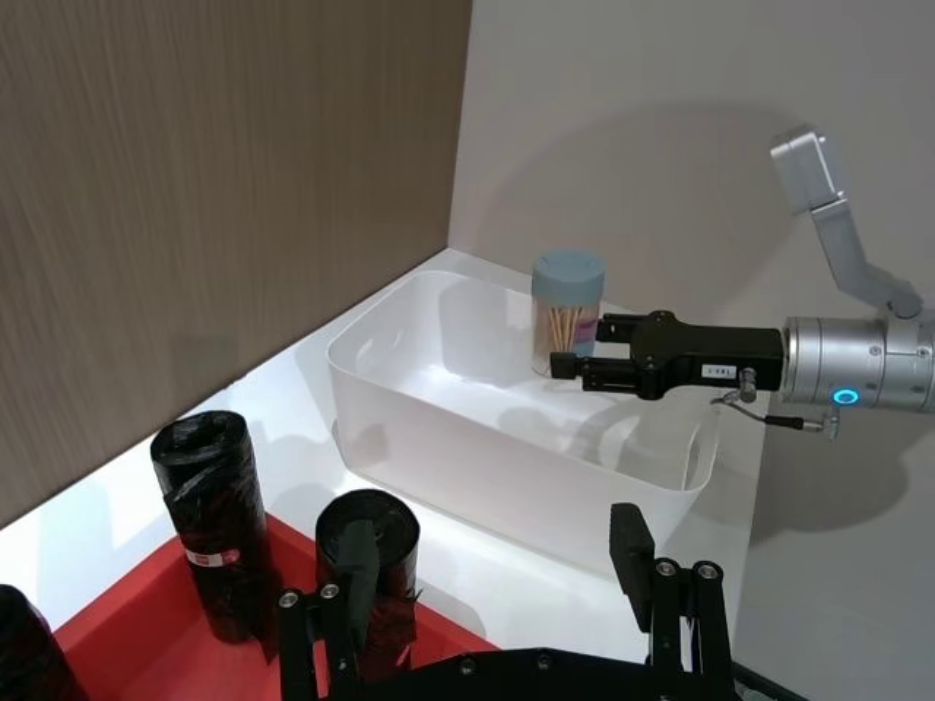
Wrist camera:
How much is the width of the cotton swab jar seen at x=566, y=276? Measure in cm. 4.5 cm
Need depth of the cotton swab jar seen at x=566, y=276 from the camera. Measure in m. 0.389 m
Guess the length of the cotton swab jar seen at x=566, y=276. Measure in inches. 2.8 in
